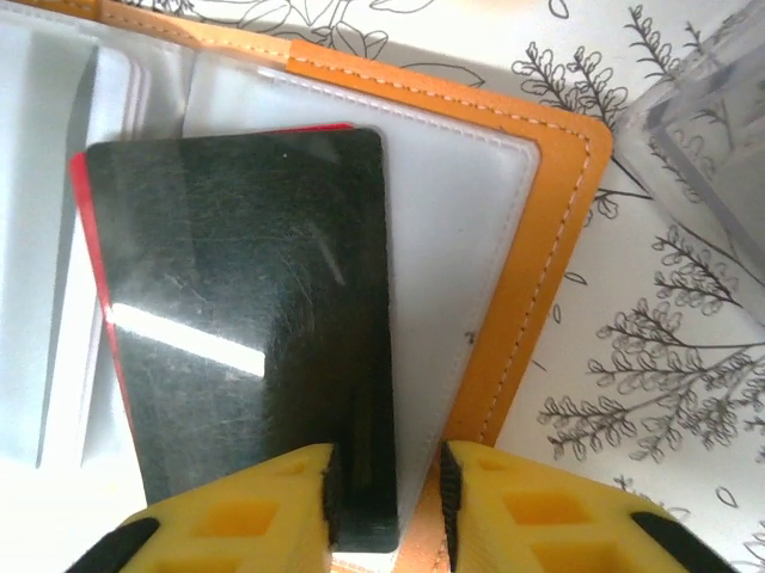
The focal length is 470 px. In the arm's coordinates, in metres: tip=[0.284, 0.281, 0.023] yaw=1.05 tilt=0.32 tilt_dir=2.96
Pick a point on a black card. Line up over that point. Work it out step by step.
Black card: at (243, 241)
Where the gripper would land: (391, 463)
Gap right in the picture ≈ -0.026 m
Gap up in the picture ≈ 0.045 m
Picture right, in the arm's axes = (cos(yaw), sin(yaw)) = (cos(1.05), sin(1.05)) = (0.498, 0.867)
Picture up, in the arm's axes = (-sin(yaw), cos(yaw)) = (-0.867, 0.498)
Move = gap right × picture right + gap up × picture up = -0.026 × (0.498, 0.867) + 0.045 × (-0.867, 0.498) = (-0.052, 0.000) m
Target = tip + move = (0.284, 0.281) + (-0.052, 0.000) = (0.232, 0.281) m
Distance to move = √((-0.052)² + 0.000²) = 0.052 m
Lined up before the move (within 0.02 m)? 0.052 ≥ 0.02, so no
